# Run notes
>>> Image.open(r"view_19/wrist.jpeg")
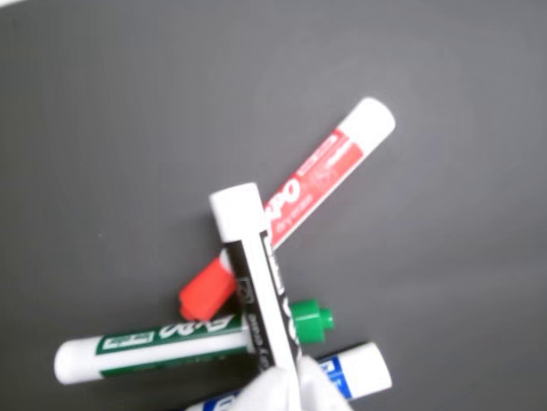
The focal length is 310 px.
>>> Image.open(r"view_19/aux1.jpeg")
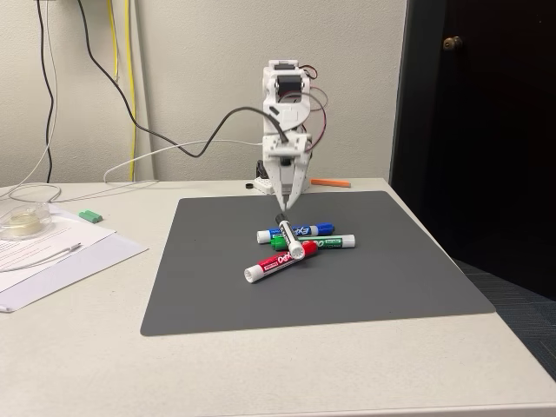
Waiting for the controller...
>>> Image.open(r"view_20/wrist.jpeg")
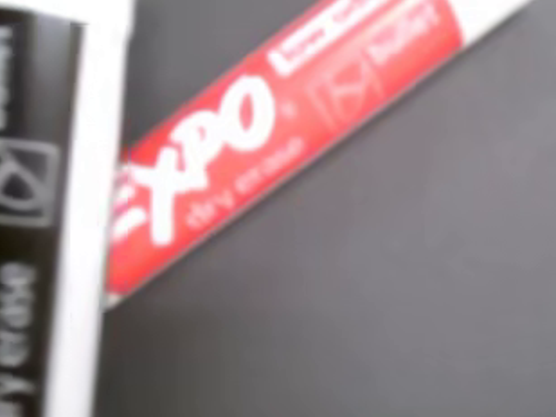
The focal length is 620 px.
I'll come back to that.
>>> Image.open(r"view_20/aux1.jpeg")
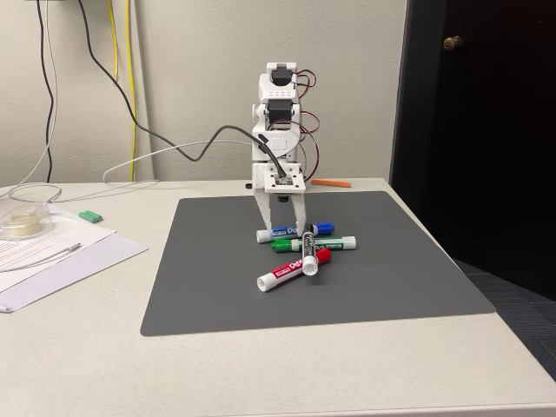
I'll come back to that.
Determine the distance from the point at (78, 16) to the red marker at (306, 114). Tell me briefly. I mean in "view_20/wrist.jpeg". Roughly 3 centimeters.
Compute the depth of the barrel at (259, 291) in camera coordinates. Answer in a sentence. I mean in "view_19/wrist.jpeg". The barrel at (259, 291) sits about 11 centimeters away.
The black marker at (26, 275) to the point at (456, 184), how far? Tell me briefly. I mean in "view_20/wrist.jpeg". ~7 centimeters
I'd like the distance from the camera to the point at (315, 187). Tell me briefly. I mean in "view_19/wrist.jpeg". Roughly 14 centimeters.
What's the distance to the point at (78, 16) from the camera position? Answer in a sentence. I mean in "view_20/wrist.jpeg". The camera is 8 centimeters from the point at (78, 16).
